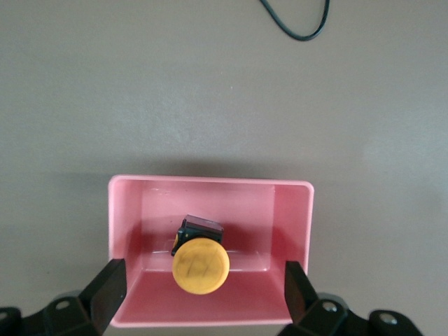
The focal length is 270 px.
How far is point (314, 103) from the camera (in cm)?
26.5
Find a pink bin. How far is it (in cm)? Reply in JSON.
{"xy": [263, 215], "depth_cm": 26.6}
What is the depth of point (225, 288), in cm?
24.3
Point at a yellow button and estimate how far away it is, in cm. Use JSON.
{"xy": [201, 262], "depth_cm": 18.1}
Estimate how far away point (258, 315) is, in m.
0.210
